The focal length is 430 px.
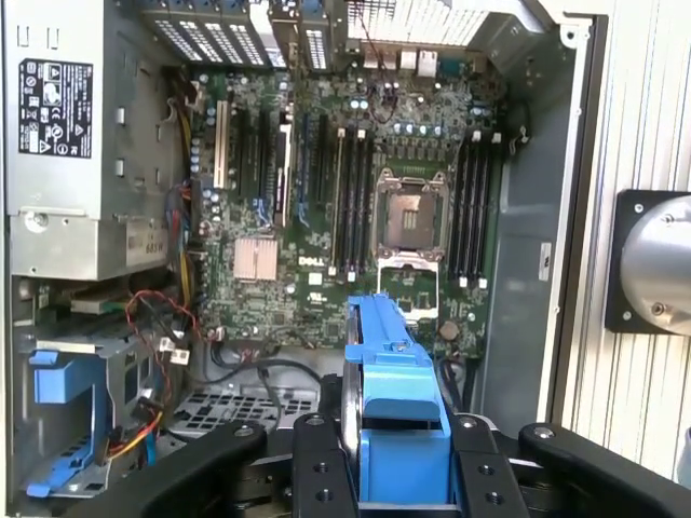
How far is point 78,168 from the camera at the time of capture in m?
0.297

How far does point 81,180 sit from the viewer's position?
0.298 meters

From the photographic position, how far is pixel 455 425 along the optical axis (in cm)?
11.0

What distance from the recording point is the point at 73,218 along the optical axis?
301mm

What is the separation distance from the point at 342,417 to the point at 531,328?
0.280 metres

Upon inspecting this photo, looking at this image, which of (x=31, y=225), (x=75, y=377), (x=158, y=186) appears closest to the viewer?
(x=31, y=225)

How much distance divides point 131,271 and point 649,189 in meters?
0.538

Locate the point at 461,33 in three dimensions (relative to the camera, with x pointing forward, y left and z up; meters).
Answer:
(0.364, -0.100, 0.199)

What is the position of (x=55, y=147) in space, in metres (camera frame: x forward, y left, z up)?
(0.296, 0.202, 0.082)

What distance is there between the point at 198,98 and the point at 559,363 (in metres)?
0.398

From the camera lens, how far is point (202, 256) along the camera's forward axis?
447mm

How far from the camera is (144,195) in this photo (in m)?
0.364

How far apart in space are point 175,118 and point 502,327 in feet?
1.234

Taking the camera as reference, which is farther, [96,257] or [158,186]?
[158,186]

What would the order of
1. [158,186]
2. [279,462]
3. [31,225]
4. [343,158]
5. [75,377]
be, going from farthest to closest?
[343,158], [158,186], [75,377], [31,225], [279,462]

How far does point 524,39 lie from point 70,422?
19.85 inches

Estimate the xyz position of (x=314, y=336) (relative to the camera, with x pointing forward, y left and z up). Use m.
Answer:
(0.461, 0.032, -0.076)

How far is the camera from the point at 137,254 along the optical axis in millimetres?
362

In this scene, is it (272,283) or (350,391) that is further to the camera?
(272,283)

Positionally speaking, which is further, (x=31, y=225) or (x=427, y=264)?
(x=427, y=264)

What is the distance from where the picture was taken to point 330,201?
1.459 feet

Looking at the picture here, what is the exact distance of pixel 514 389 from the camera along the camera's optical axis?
374 mm

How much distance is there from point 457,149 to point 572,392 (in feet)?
1.031
